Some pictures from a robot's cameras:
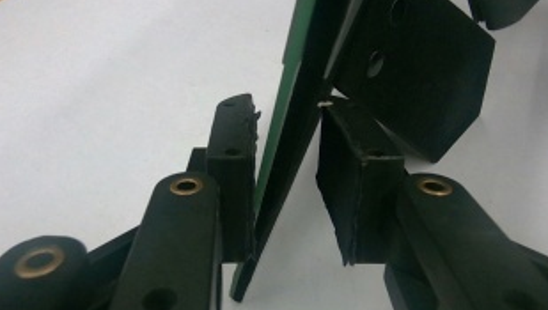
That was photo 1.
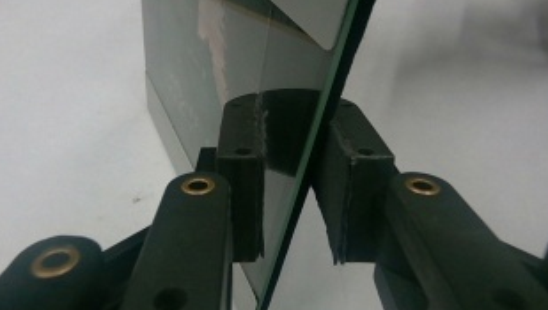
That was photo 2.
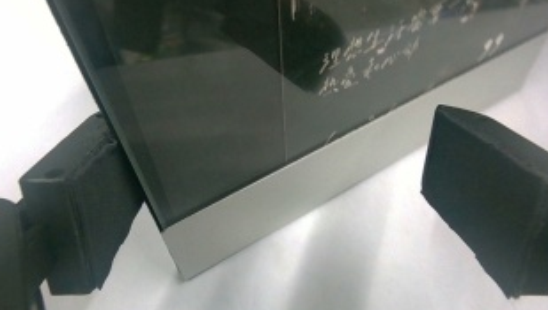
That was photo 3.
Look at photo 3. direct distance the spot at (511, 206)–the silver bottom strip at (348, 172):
2 inches.
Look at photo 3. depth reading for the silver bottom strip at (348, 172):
5 inches.
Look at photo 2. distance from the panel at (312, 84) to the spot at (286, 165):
1 inch.
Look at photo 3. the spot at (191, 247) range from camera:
4 inches.
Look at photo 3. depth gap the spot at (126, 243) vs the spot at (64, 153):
2 inches.
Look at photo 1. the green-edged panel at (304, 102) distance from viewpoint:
3 inches.
